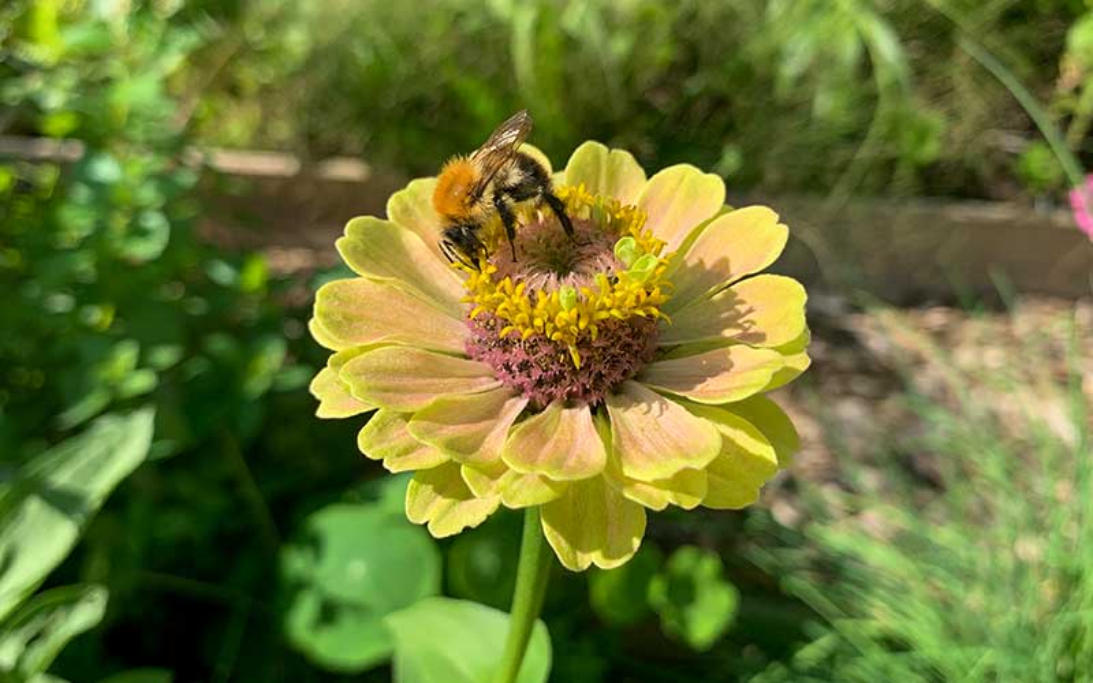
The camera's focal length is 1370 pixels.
Say the depth of the zinnia flower @ (569,355).
A: 37 cm
B: 77 cm
C: 18 cm

C: 18 cm

How much jaw opening does the zinnia flower @ (569,355) require?
A: 3 cm
B: 13 cm
C: 6 cm
D: 27 cm

C: 6 cm

I'm curious how long the flower petal @ (413,377) is. A rough figure will do.

2 cm

Checking: how far is the flower petal @ (413,377) from my camera right now?
A: 3 cm
B: 5 cm
C: 9 cm
D: 17 cm

D: 17 cm

